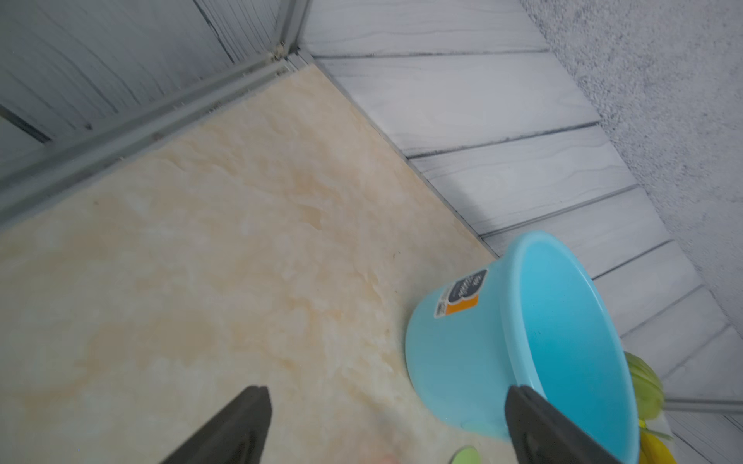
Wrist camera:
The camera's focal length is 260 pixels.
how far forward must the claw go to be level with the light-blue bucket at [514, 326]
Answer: ~0.092 meters
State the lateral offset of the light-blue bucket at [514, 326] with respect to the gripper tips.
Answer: right by 0.106 meters
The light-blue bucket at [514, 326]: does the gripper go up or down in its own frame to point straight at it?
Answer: down
